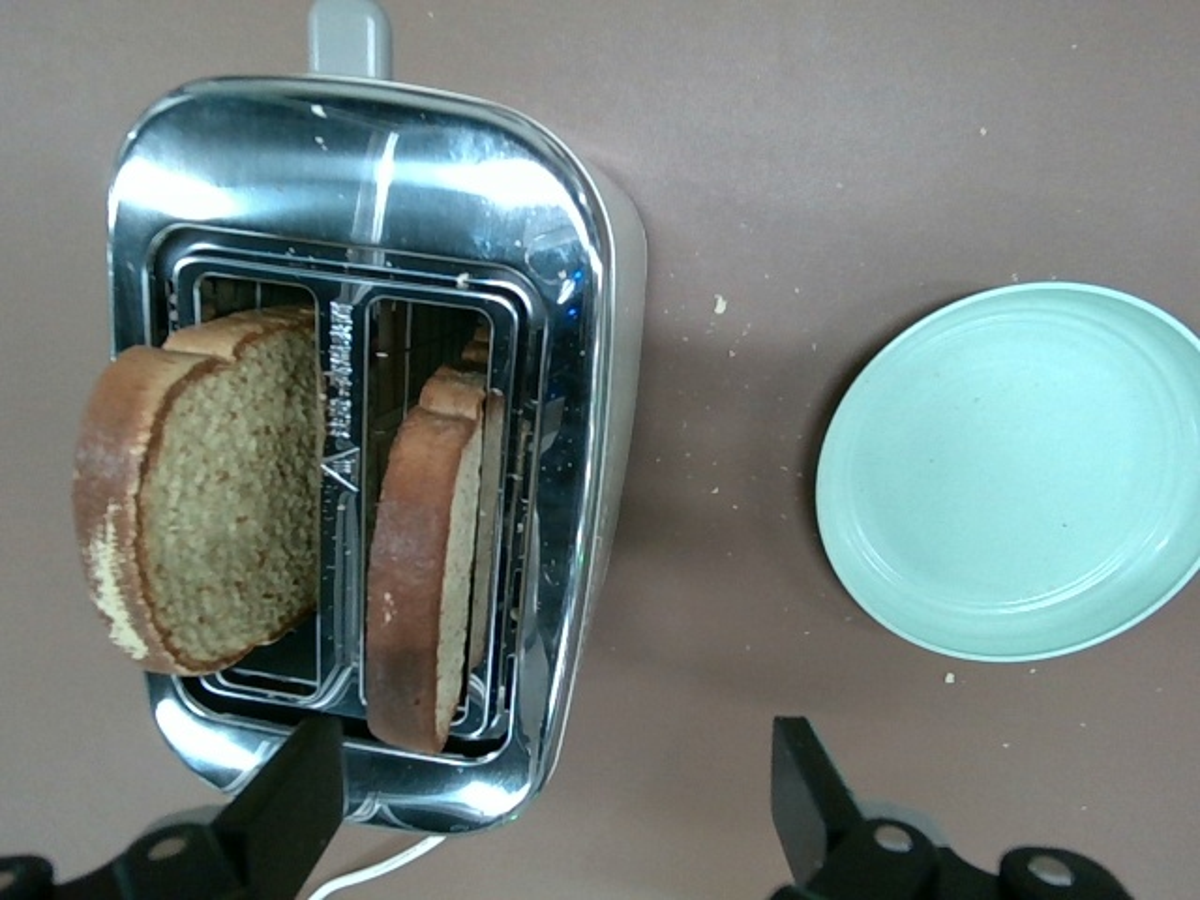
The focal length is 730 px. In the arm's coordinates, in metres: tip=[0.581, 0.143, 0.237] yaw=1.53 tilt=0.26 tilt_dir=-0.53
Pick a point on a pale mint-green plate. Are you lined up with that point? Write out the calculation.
Pale mint-green plate: pixel (1009, 467)
Where the gripper would land: (641, 431)
Error right in the image ≈ 0.192 m
Error up in the image ≈ -0.016 m
Image right, in the arm's axes = (cos(yaw), sin(yaw)) = (cos(1.53), sin(1.53)) = (0.041, 0.999)
Image up, in the arm's axes = (-sin(yaw), cos(yaw)) = (-0.999, 0.041)
Move = error right × image right + error up × image up = 0.192 × (0.041, 0.999) + (-0.016) × (-0.999, 0.041) = (0.024, 0.191) m
Target = tip + move = (0.581, 0.143) + (0.024, 0.191) = (0.605, 0.334) m
Distance to move = √(0.024² + 0.191²) = 0.193 m
Lined up (within 0.02 m)? 0.193 ≥ 0.02, so no
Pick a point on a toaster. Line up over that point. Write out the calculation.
Toaster: pixel (426, 216)
Where the gripper would land: (641, 431)
Error right in the image ≈ -0.044 m
Error up in the image ≈ 0.112 m
Image right, in the arm's axes = (cos(yaw), sin(yaw)) = (cos(1.53), sin(1.53)) = (0.041, 0.999)
Image up, in the arm's axes = (-sin(yaw), cos(yaw)) = (-0.999, 0.041)
Move = error right × image right + error up × image up = -0.044 × (0.041, 0.999) + 0.112 × (-0.999, 0.041) = (-0.114, -0.039) m
Target = tip + move = (0.581, 0.143) + (-0.114, -0.039) = (0.467, 0.104) m
Distance to move = √((-0.114)² + (-0.039)²) = 0.120 m
Lined up before moving (within 0.02 m)? 0.120 ≥ 0.02, so no
